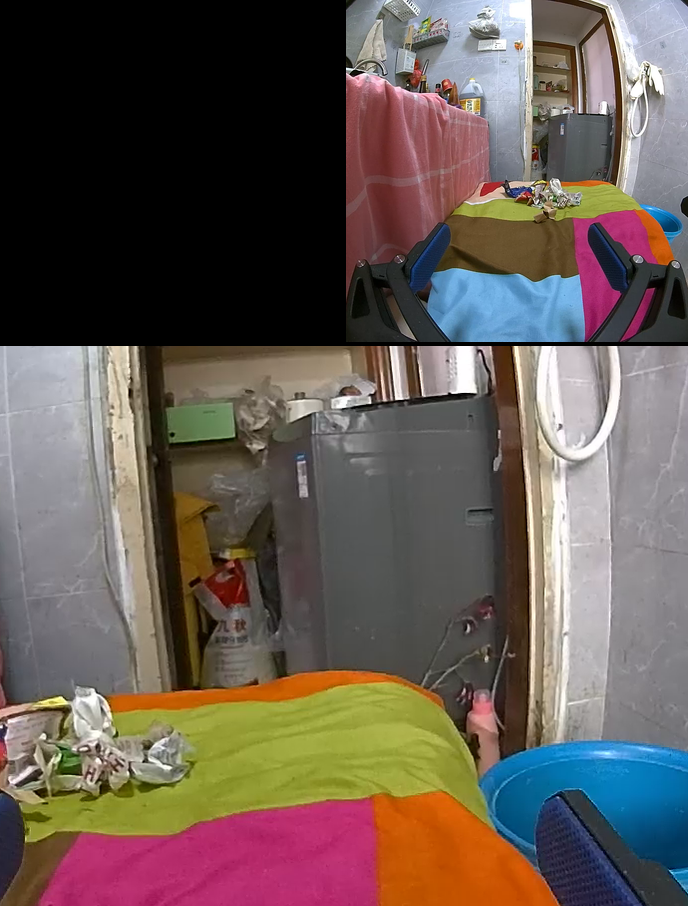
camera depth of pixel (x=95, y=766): 37.2 centimetres.
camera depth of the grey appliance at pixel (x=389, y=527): 137.4 centimetres.
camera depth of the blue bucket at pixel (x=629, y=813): 58.9 centimetres.
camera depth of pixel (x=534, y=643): 112.9 centimetres.
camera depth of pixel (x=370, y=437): 132.2 centimetres.
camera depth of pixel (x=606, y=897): 8.3 centimetres.
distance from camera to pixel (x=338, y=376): 223.4 centimetres.
